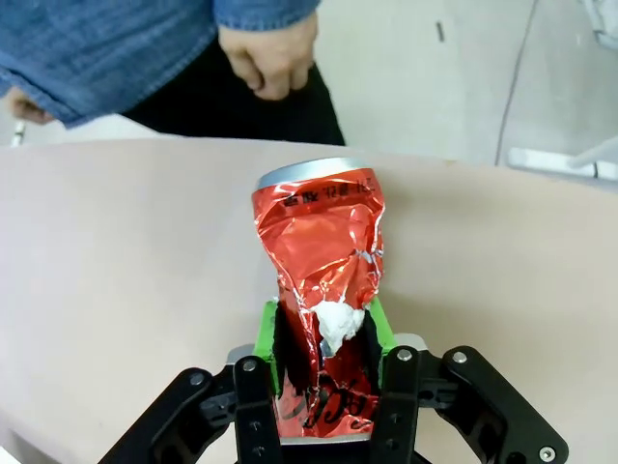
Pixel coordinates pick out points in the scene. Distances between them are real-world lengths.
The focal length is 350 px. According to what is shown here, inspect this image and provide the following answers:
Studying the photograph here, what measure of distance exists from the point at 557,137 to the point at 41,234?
1.301 metres

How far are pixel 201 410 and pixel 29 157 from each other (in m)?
0.272

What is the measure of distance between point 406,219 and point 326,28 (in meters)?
1.200

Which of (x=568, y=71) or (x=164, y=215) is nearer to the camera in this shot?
(x=164, y=215)

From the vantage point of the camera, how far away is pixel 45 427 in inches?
8.70

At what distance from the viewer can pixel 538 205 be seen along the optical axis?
15.4 centimetres

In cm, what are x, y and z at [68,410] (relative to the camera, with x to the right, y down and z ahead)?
(-19.5, 13.8, 21.3)

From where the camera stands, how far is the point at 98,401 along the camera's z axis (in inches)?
8.09

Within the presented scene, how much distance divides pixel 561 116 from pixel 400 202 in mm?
1181

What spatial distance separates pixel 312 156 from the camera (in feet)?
0.589

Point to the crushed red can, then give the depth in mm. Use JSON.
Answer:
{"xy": [323, 290], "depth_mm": 124}

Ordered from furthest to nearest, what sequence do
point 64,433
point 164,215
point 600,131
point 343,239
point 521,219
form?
point 600,131
point 64,433
point 164,215
point 521,219
point 343,239

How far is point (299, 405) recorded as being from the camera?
12.8cm

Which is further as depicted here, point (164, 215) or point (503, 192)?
point (164, 215)

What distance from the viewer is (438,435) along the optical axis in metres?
0.160

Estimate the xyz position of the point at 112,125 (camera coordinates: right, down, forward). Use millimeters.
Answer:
(-799, -461, 1228)

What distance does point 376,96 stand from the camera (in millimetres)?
1069

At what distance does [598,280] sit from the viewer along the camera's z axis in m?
0.144
